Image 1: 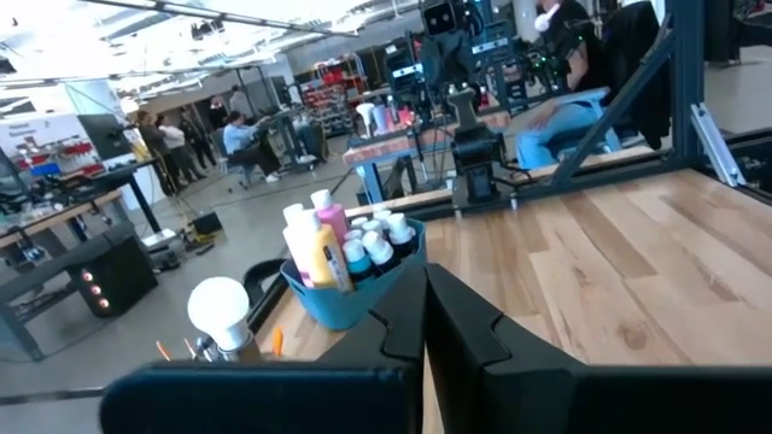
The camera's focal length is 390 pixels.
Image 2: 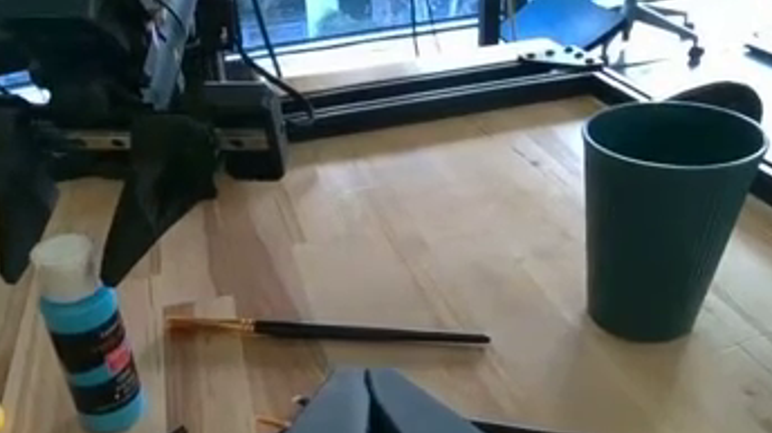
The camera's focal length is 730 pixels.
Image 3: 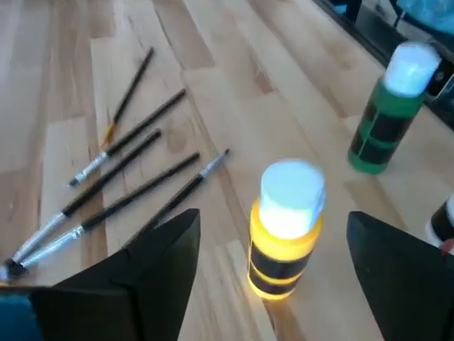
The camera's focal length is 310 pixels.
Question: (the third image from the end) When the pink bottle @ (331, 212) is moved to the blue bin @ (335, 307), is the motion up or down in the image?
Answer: Down

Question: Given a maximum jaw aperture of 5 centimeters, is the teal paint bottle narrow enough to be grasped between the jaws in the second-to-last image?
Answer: Yes

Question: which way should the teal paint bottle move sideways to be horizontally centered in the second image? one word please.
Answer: Right

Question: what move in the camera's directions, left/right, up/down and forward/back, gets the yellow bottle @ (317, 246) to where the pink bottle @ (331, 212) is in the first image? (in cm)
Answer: 0.7 centimeters right, 4.4 centimeters up and 6.7 centimeters forward

